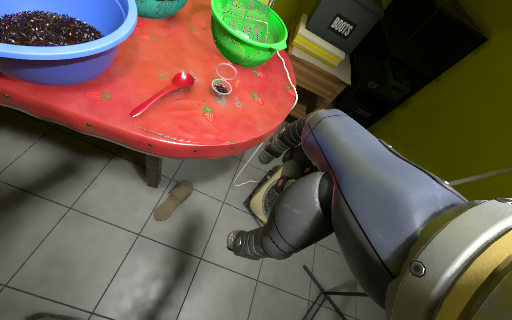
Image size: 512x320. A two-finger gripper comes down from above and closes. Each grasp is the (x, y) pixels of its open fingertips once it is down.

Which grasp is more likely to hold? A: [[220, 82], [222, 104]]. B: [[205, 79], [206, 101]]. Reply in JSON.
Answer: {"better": "A", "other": "misses"}

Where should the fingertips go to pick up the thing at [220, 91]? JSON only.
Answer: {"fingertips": [[208, 88], [230, 97]]}

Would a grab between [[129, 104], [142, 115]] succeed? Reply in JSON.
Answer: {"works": false, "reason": "slips"}

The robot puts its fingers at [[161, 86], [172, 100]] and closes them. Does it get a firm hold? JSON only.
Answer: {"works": true}

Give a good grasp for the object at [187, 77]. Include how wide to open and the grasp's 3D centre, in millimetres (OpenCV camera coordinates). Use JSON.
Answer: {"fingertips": [[156, 91], [187, 93]], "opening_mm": 68, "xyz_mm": [-194, -158, 513]}

